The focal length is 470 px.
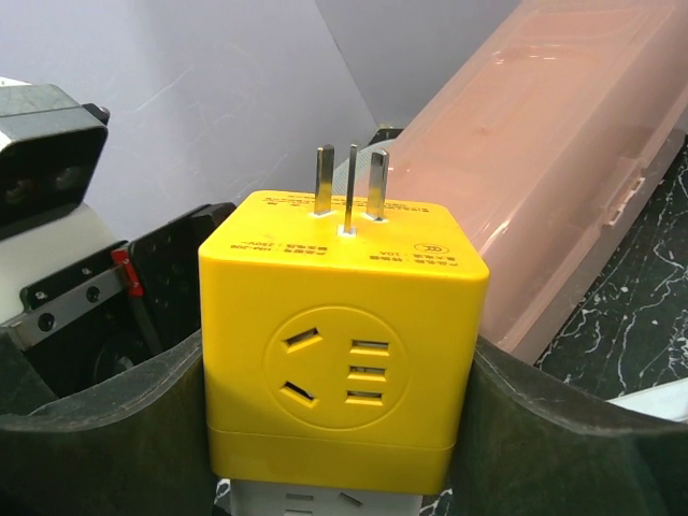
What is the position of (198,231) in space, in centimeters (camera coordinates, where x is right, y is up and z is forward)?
(-6.6, 1.2, 21.2)

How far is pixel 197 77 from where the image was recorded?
664mm

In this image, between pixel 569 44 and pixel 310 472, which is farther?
pixel 569 44

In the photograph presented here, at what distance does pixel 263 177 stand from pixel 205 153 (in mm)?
115

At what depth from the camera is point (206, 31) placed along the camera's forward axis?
0.661 m

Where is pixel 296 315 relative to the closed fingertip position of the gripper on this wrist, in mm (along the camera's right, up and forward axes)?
(-7, 9, -55)

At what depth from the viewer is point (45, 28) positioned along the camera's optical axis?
0.522 metres

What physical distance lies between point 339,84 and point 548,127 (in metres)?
0.517

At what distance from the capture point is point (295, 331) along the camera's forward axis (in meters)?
0.095

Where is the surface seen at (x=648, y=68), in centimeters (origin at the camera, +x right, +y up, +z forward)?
(29.8, 18.6, 45.4)

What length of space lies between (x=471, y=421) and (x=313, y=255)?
0.052m

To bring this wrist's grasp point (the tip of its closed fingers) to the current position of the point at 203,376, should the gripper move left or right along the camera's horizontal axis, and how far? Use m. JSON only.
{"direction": "left", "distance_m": 0.029}

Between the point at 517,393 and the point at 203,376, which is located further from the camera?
the point at 203,376

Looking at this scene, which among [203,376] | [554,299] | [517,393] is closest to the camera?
[517,393]

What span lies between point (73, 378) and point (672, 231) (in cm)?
60.7

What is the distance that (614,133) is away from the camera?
44.5 cm

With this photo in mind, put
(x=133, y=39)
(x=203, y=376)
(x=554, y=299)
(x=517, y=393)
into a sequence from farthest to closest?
1. (x=133, y=39)
2. (x=554, y=299)
3. (x=203, y=376)
4. (x=517, y=393)

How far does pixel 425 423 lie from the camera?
0.102 metres

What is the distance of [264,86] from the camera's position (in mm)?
751

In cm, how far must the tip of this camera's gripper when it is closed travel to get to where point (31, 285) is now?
10.5

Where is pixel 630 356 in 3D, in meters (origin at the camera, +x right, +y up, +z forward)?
(0.292, -0.100, 0.472)

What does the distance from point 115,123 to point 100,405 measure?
61.4 cm

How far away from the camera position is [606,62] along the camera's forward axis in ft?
1.475

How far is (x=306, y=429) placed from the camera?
0.103 m

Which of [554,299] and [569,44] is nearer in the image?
[554,299]

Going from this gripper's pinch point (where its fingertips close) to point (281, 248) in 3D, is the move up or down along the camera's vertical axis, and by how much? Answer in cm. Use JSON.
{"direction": "up", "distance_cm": 2.2}
